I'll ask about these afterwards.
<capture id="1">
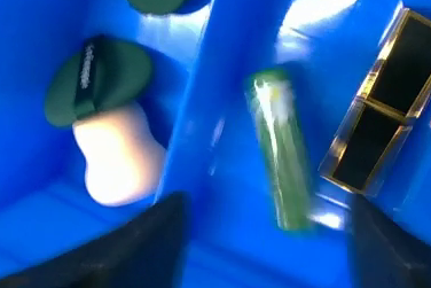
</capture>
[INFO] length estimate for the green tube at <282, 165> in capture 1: 2.9 inches
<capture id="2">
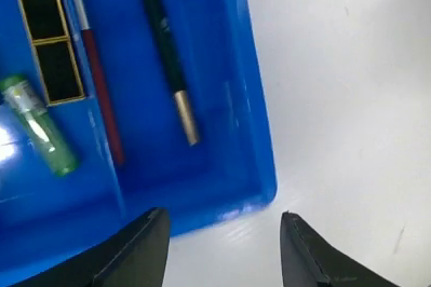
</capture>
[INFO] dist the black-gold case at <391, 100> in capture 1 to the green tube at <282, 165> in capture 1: 2.1 inches
